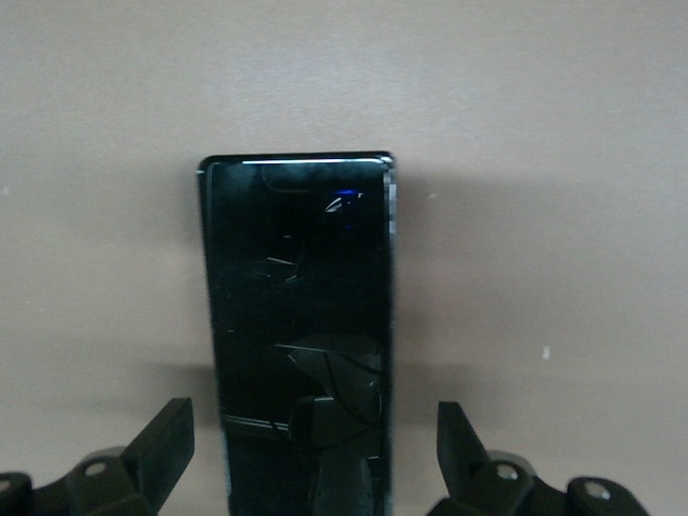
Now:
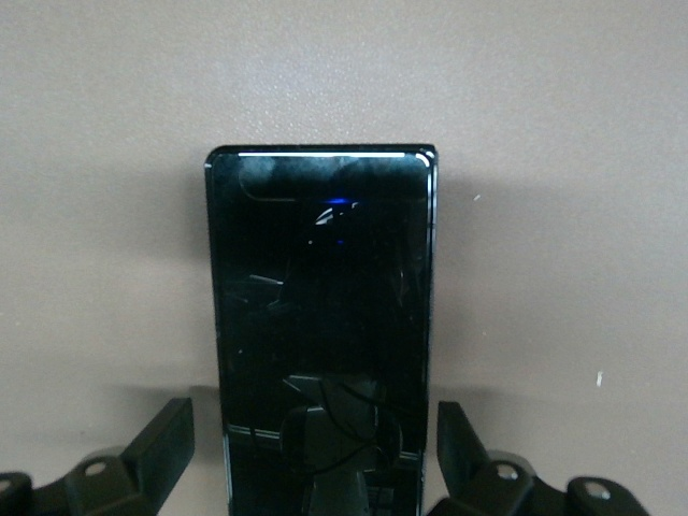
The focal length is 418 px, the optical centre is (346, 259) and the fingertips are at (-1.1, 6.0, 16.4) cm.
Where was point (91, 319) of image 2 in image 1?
[105, 305]
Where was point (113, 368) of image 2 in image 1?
[125, 347]
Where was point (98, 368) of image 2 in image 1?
[111, 347]
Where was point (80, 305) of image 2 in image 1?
[94, 293]
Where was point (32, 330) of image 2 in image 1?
[53, 315]
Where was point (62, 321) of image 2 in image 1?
[79, 307]
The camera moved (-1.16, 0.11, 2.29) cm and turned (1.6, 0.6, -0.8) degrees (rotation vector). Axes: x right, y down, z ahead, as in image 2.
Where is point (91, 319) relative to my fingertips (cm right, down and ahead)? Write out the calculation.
Match in image 1: (105, 305)
Lens distortion: small
Corrected for the turn = (105, 305) rotated by (-1.6, -0.6, 0.8) degrees = (98, 314)
Shift in x = 98 - 91 = 7 px, too small to triangulate
Estimated depth ≈ 14.8 cm
Right of the camera = (x - centre x) × depth / focal length = (91 - 346) × 14.8 / 418 = -9.0 cm
Down from the camera = (y - centre y) × depth / focal length = (319 - 259) × 14.8 / 418 = 2.1 cm
Offset = (right, down, depth) - fingertips = (-9.0, 2.1, 14.8) - (-1.1, 6.0, 16.4) = (-7.9, -3.9, -1.6) cm
Is that point where the fingertips would close? no
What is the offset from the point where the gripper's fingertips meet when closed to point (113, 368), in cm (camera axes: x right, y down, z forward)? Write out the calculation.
Match in image 1: (125, 347)
Lens distortion: small
Corrected for the turn = (125, 347) rotated by (-1.6, -0.6, 0.8) degrees = (117, 357)
Shift in y = 357 - 368 = -11 px
Pixels from centre = 357 - 259 = 98 px
Depth = (focal length × move down - pixels from centre × move ahead) / shift = (418 × 0.11 - 98 × 2.29) / (-11) = (45.98 - 224.42) / (-11) = -178.44 / (-11) = 16.2 cm
Right of the camera ≈ -9.2 cm
Down from the camera ≈ 4.3 cm
Offset = (right, down, depth) - fingertips = (-9.2, 4.3, 16.2) - (-1.1, 6.0, 16.4) = (-8.1, -1.7, -0.2) cm
Is that point where the fingertips would close? no
